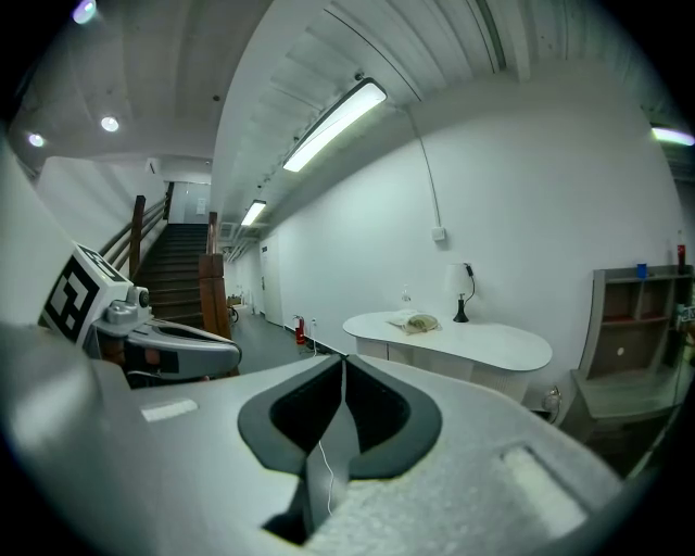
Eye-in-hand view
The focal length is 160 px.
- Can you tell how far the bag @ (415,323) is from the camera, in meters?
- Around 0.862 meters
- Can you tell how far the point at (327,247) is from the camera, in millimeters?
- Around 2052 millimeters
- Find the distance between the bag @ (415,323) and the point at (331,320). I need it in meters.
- Around 1.399 meters
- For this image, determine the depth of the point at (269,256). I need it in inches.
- Around 142.6 inches
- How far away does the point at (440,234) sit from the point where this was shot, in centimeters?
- Around 103.7 centimeters
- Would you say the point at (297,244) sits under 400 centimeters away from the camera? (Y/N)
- Y
